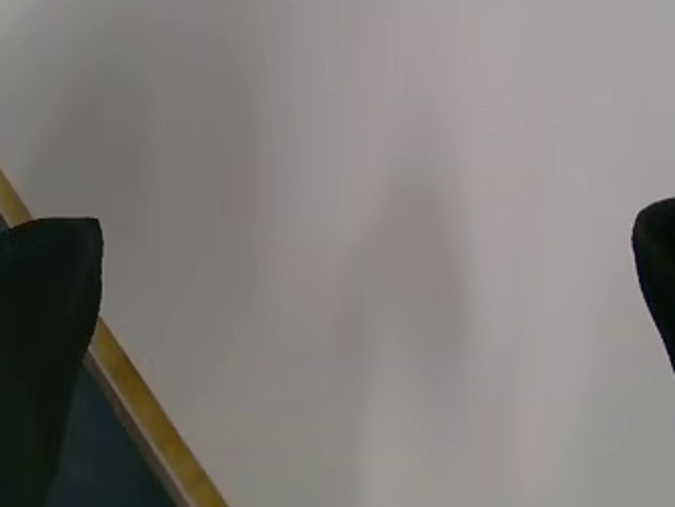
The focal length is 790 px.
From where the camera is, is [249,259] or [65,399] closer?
[65,399]

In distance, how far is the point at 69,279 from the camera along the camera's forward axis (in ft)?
0.306

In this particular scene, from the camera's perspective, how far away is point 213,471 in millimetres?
175

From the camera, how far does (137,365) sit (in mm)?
183

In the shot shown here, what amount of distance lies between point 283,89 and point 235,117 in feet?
0.058

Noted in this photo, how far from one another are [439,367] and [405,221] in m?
0.042

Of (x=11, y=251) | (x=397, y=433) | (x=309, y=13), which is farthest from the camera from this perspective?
(x=309, y=13)

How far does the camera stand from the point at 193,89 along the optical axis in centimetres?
22.4

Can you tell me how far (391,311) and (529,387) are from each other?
3.8 centimetres

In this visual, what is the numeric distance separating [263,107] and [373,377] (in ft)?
0.276

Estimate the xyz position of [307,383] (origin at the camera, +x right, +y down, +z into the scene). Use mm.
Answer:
(-7, 30, 188)

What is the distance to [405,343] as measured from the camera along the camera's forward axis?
0.642 feet

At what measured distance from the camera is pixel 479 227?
0.215 m

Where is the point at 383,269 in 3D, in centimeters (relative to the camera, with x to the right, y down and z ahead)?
(1.2, 0.4, 20.5)

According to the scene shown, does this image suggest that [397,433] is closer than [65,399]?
No

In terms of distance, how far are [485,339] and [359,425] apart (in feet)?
0.128

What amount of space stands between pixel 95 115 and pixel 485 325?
120 millimetres

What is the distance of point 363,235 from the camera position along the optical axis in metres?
0.209

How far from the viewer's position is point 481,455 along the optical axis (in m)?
0.183

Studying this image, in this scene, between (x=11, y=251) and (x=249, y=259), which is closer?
(x=11, y=251)

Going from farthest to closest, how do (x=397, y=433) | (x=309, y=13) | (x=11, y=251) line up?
(x=309, y=13) > (x=397, y=433) > (x=11, y=251)

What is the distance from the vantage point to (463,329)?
0.200 m

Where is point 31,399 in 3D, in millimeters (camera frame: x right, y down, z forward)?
(-31, 15, 81)
